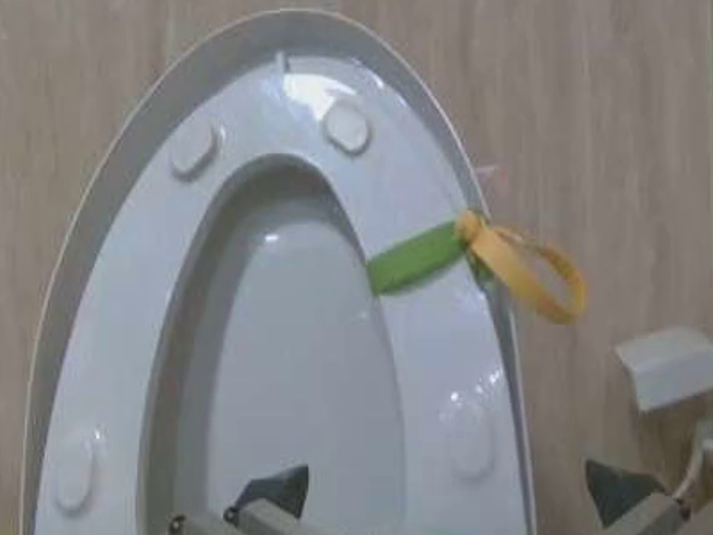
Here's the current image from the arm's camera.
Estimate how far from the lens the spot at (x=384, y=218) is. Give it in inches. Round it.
18 inches
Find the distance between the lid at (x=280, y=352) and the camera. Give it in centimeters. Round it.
51 centimeters
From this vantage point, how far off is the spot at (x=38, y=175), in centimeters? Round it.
84 centimeters
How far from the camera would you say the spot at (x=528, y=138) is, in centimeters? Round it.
74 centimeters
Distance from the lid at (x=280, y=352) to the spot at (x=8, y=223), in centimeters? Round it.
55 centimeters
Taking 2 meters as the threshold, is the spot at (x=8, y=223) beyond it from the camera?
No
